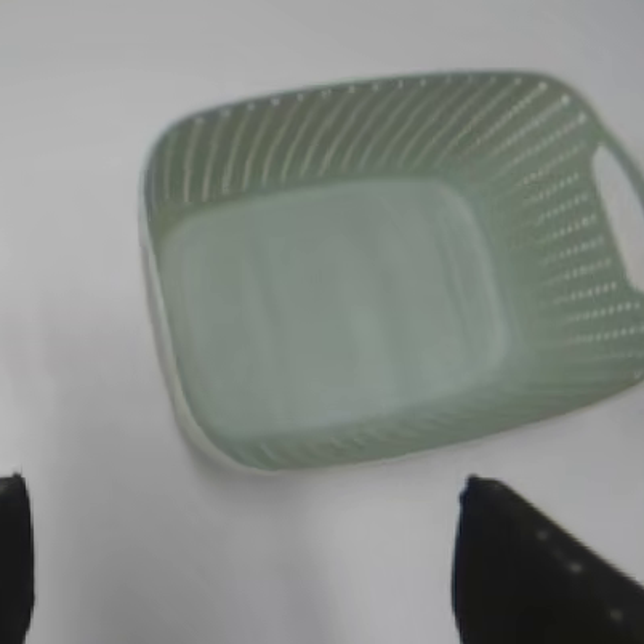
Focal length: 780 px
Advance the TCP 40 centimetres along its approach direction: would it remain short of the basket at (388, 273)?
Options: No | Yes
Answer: No
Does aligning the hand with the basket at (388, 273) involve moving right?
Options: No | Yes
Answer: Yes
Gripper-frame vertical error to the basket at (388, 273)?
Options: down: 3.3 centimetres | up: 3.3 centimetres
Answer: down: 3.3 centimetres
